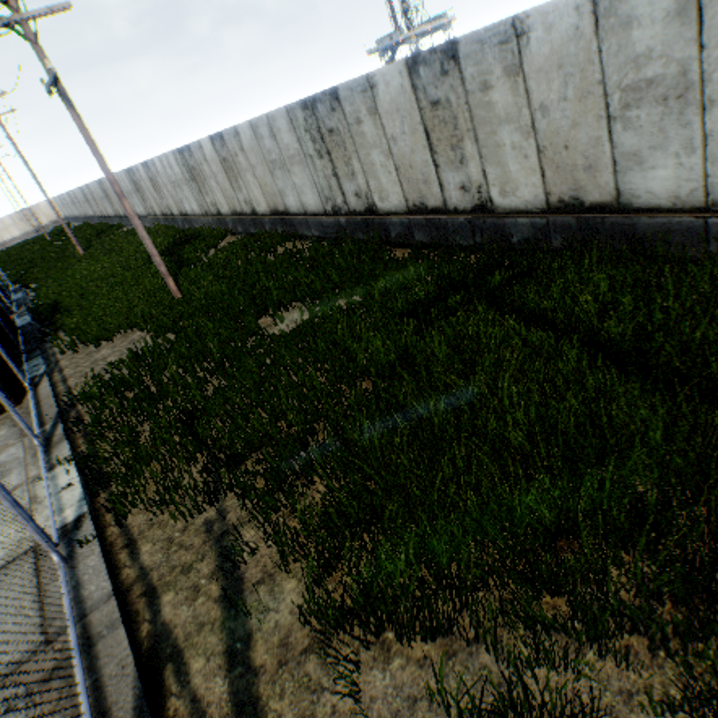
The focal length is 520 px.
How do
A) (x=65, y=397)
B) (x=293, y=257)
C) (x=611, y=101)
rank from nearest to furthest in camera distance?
(x=611, y=101), (x=65, y=397), (x=293, y=257)

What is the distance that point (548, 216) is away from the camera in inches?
340

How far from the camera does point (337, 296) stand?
1086cm

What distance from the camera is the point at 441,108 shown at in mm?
9236

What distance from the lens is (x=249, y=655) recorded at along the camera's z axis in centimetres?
451

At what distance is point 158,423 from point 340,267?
16.3 ft

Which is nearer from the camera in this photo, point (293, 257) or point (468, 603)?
point (468, 603)

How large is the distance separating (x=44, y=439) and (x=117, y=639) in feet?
19.5

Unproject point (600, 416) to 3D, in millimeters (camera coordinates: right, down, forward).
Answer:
(2225, 527, 4796)

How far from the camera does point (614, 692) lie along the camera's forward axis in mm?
3351

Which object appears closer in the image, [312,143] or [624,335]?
[624,335]

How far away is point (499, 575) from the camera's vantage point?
4.13 m

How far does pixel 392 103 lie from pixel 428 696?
9.82m

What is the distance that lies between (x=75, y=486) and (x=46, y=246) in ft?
157

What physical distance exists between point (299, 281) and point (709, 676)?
10289 millimetres

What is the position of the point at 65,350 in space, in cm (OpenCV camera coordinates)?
(-855, -28, 1519)

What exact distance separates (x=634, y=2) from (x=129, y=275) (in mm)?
17906

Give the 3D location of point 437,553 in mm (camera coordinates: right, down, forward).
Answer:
(642, 1582, 4269)

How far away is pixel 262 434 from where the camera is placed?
7.06m

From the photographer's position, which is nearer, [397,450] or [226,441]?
[397,450]

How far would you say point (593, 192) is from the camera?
780 cm

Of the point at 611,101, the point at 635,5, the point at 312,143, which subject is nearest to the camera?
the point at 635,5

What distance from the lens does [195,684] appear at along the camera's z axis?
4448 mm
